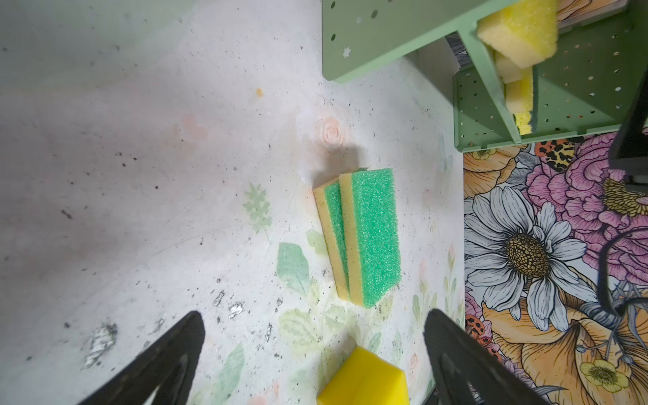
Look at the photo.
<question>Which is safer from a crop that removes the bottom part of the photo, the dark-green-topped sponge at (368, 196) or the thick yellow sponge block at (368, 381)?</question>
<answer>The dark-green-topped sponge.</answer>
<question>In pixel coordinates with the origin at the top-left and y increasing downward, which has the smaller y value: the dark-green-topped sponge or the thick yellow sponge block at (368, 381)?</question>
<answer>The dark-green-topped sponge.</answer>
